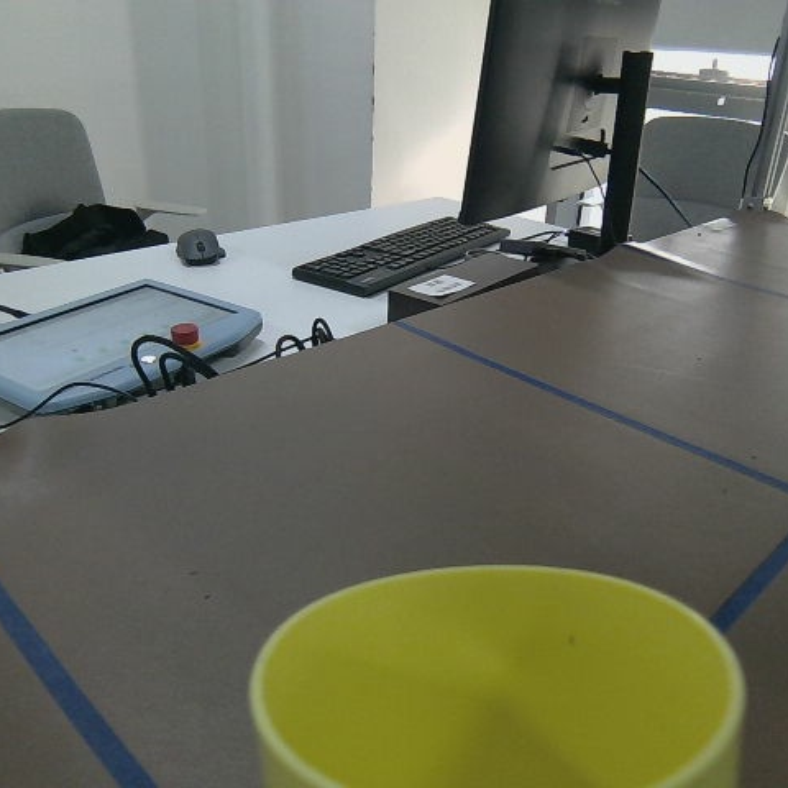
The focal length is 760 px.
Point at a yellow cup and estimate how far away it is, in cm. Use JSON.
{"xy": [480, 677], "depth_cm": 15.4}
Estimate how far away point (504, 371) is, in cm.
63.1
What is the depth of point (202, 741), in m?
0.305
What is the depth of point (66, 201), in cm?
178.4
